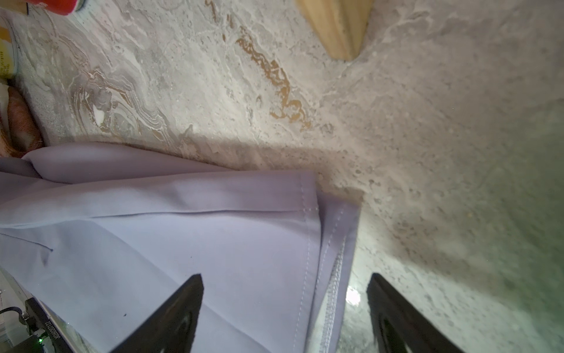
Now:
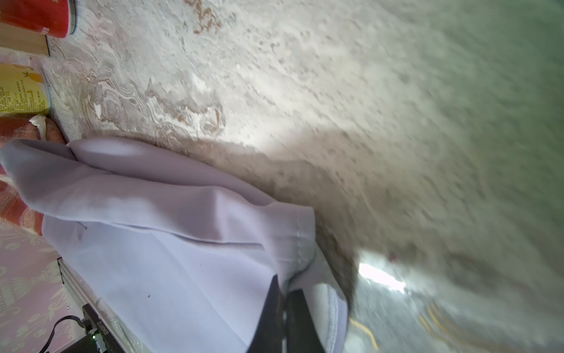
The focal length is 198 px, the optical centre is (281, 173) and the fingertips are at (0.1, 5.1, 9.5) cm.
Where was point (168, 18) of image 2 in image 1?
[236, 79]
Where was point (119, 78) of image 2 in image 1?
[142, 100]
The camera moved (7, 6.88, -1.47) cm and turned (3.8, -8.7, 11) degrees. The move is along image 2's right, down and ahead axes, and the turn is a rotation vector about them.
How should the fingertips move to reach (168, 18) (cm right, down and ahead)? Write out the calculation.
In image 1: (236, 79)
Lens distortion: small
With the camera's turn undone = (236, 79) rotated by (-3.8, 8.7, -11) degrees = (253, 104)
Shift in y = 104 - 18 = 86 px
Pixels from centre = 104 - 173 = -69 px
Depth = (focal length * move down - pixels from centre * move ahead) / shift = (198 * 6.88 - (-69) * (-1.47)) / 86 = (1362.24 - 101.43) / 86 = 1260.81 / 86 = 14.7 cm
Right of the camera: about -8.5 cm
Down from the camera: about -10.7 cm
Offset = (right, down, depth) - fingertips = (-8.5, -10.7, 14.7) - (0.1, 5.1, 9.5) = (-8.6, -15.8, 5.2) cm
Between the fingers? no
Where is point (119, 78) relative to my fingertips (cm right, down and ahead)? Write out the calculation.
In image 1: (142, 100)
Lens distortion: small
With the camera's turn undone = (142, 100) rotated by (-3.8, 8.7, -11) degrees = (176, 142)
Shift in y = 142 - 78 = 64 px
Pixels from centre = 142 - 173 = -31 px
Depth = (focal length * move down - pixels from centre * move ahead) / shift = (198 * 6.88 - (-31) * (-1.47)) / 64 = (1362.24 - 45.57) / 64 = 1316.67 / 64 = 20.6 cm
Right of the camera: about -17.0 cm
Down from the camera: about -9.2 cm
Offset = (right, down, depth) - fingertips = (-17.0, -9.2, 20.6) - (0.1, 5.1, 9.5) = (-17.1, -14.3, 11.1) cm
Between the fingers? no
